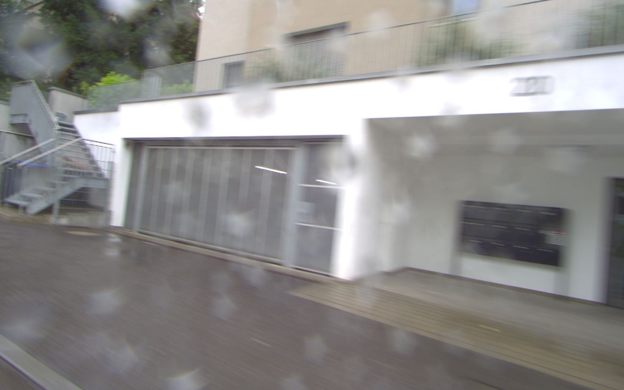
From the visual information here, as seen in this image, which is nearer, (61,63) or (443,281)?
(443,281)

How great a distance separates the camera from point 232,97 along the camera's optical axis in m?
7.70

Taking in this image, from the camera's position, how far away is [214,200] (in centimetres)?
813

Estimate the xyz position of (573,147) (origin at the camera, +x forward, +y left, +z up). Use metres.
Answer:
(5.86, -4.03, 0.70)

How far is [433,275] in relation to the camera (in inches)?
311

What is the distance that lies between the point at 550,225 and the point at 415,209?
8.14 feet

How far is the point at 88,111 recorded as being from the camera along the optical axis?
491 inches

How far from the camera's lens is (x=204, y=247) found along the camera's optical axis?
8.25 m

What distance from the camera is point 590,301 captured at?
21.3 feet

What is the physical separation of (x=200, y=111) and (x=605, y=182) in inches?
309

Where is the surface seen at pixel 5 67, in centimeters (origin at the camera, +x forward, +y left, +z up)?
(1324, 1105, 443)

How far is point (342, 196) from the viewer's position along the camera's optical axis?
6309 mm

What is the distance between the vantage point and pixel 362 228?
6296 mm

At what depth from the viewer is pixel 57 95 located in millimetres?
12915

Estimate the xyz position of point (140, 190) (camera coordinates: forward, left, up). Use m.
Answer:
(9.65, 4.47, 0.11)

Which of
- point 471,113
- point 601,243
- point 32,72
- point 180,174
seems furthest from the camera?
point 32,72

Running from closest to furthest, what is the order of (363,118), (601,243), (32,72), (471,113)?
(471,113) → (363,118) → (601,243) → (32,72)

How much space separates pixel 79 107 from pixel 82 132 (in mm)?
2368

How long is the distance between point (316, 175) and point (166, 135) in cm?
420

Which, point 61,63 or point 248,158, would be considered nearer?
point 248,158

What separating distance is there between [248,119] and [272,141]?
0.63 metres

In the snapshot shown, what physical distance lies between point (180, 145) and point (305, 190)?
12.7 feet

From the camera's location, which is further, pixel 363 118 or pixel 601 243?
pixel 601 243
